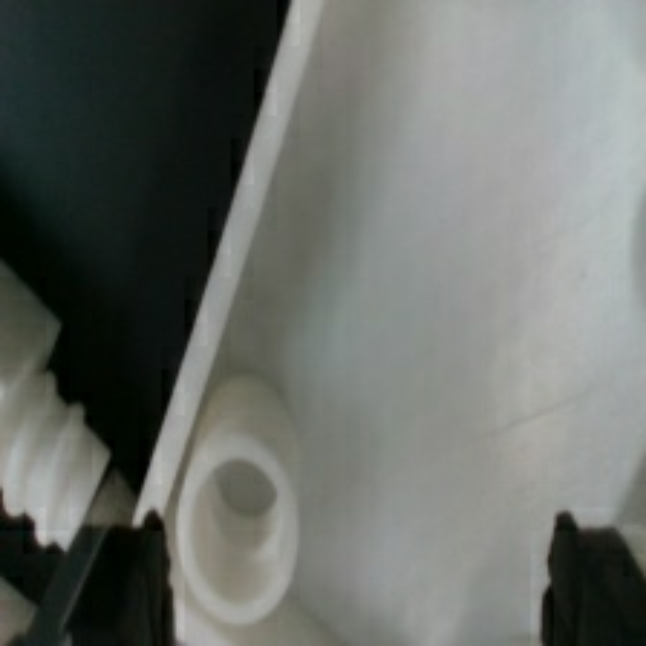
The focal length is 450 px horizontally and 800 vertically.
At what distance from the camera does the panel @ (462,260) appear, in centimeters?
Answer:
about 14.7 centimeters
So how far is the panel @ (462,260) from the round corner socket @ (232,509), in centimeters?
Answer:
about 8.7 centimeters
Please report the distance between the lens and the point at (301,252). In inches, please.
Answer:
about 5.6 inches
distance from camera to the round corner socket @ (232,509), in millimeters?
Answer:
about 148 millimeters
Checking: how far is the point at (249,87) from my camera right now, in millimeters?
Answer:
about 135 millimeters
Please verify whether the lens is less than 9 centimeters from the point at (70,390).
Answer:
no
